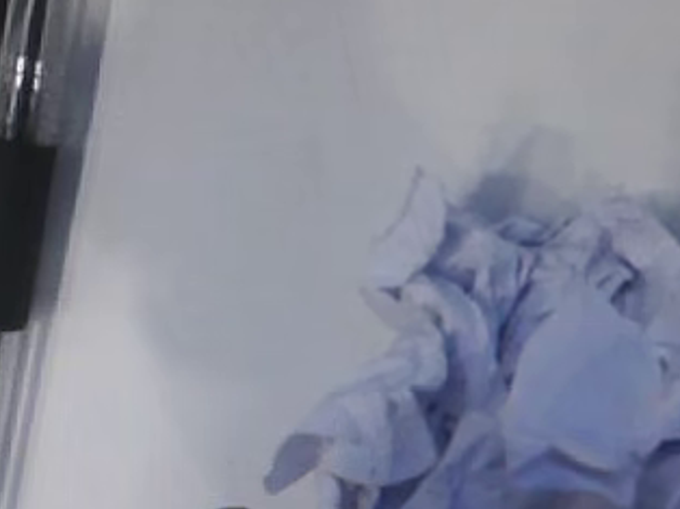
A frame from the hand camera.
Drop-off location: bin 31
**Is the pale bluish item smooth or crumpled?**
Crumpled

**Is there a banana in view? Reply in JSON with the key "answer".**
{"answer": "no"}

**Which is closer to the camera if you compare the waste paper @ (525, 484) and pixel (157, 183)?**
It looks like the waste paper @ (525, 484) is nearer.

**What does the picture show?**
A pale bluish-white, wrinkled item that looks like paper lies on a light surface, with a black and clear object at the left edge.

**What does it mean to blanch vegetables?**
Boil briefly, then chill in ice water

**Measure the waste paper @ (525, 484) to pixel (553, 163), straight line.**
I'd say 6.2 centimetres.

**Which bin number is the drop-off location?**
The drop-off location is bin 31.

